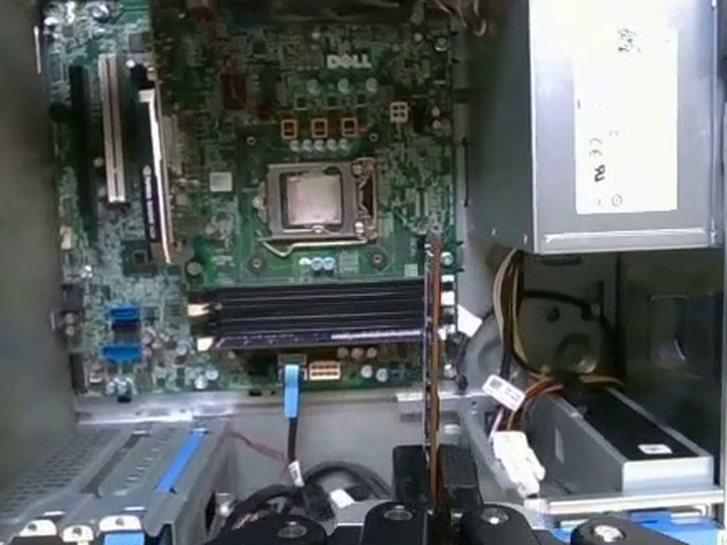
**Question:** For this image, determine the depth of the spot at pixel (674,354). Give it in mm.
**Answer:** I'd estimate 280 millimetres.

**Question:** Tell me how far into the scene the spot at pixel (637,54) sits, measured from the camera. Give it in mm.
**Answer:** The spot at pixel (637,54) sits about 264 millimetres away.

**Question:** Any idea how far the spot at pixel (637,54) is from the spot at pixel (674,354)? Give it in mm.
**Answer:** Roughly 128 millimetres in a straight line.

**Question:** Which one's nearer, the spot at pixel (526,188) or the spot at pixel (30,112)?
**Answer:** The spot at pixel (526,188) is nearer.

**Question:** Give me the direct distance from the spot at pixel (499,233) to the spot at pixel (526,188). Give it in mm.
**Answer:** Best guess: 59 millimetres.

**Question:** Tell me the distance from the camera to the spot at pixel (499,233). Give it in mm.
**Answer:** Approximately 337 millimetres.

